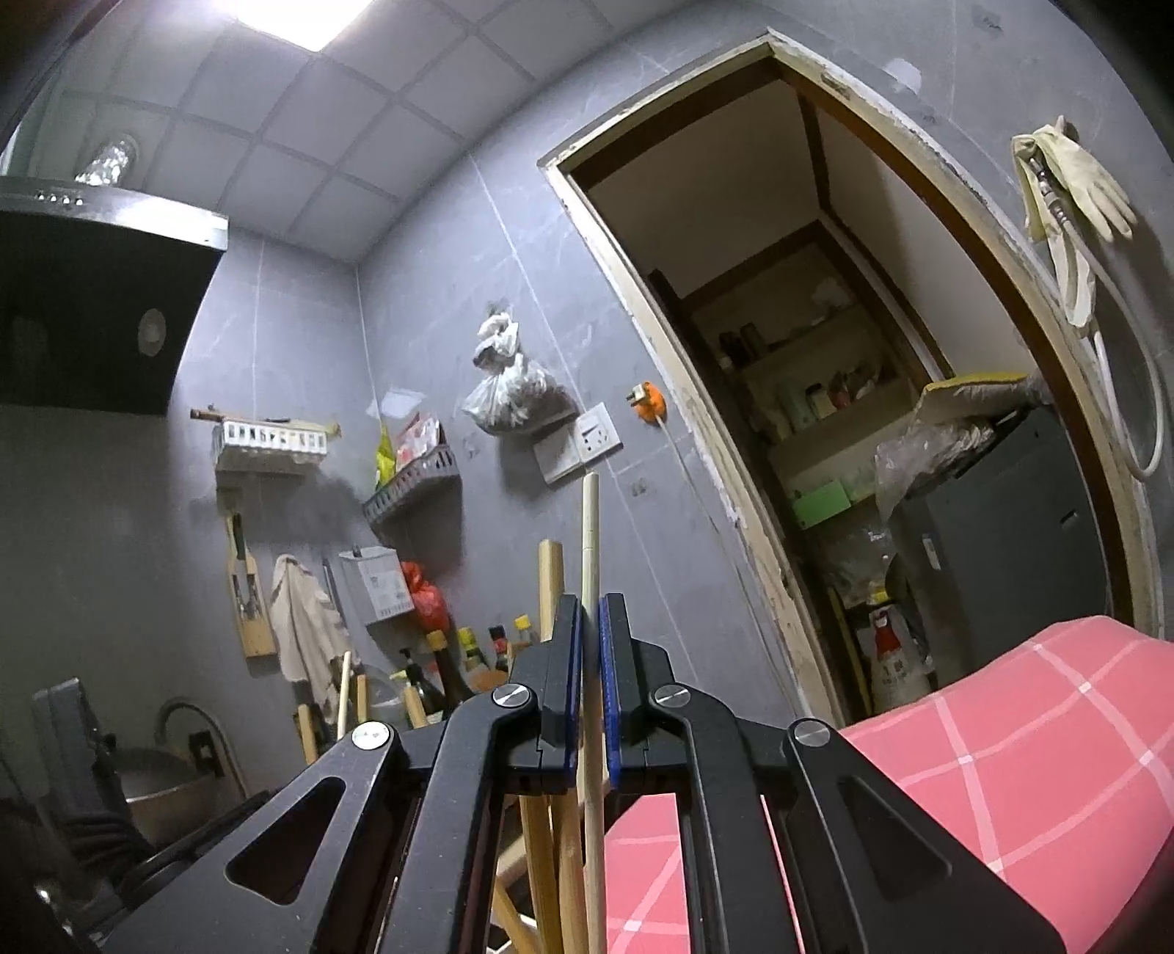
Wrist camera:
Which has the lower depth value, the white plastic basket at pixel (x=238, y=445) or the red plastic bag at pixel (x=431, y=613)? white plastic basket
